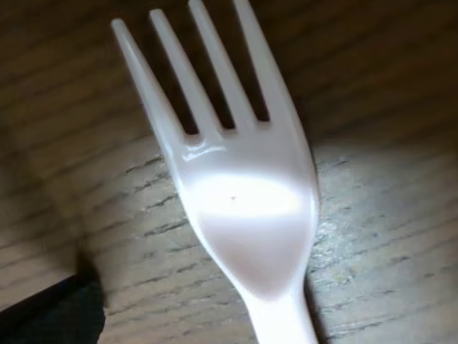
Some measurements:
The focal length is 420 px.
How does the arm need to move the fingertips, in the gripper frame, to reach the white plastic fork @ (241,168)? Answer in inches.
0.3in left, 1.5in up and 0.2in back
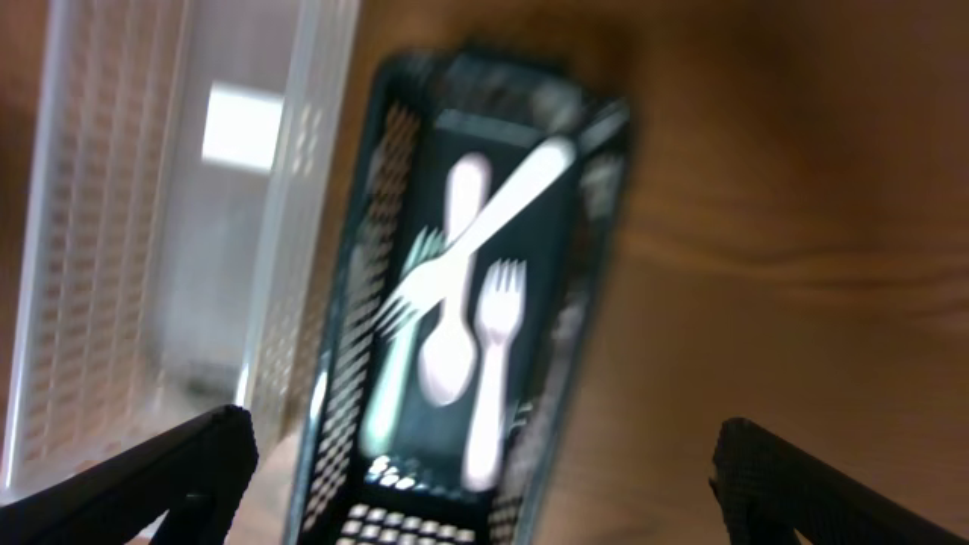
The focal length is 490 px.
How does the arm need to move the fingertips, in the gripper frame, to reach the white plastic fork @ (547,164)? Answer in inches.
1.6in right, 0.2in up and 9.3in forward
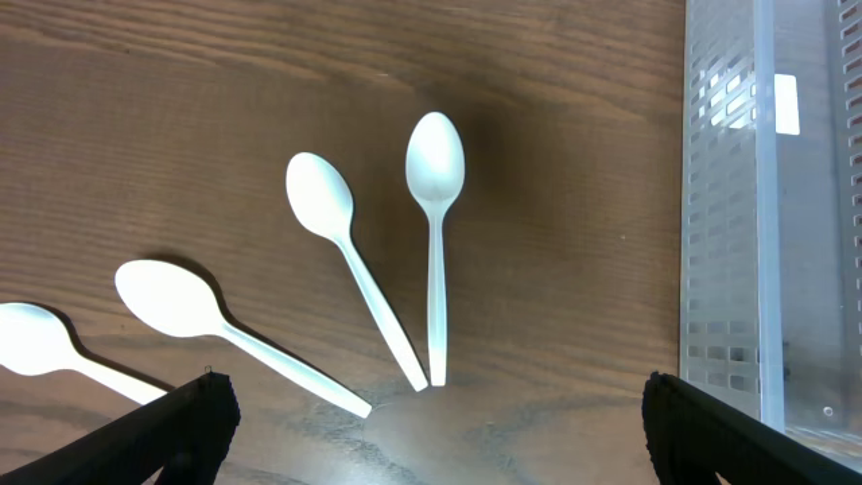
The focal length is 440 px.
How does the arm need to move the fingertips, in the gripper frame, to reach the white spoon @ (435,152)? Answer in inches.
0.0in right, 0.0in up and 8.1in forward
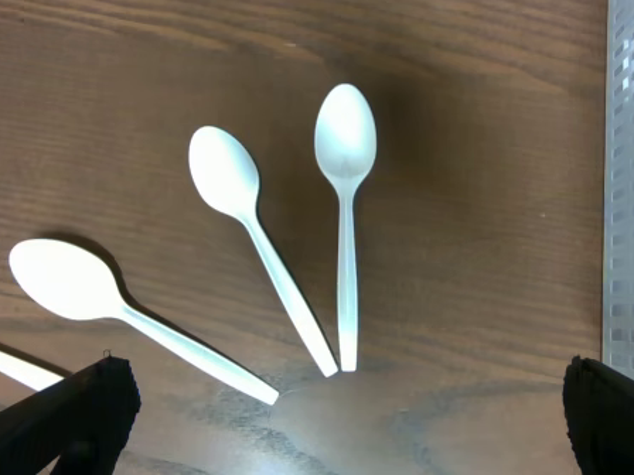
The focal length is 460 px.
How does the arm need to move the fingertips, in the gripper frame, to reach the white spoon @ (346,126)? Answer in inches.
0.0in right, 0.0in up and 8.1in forward
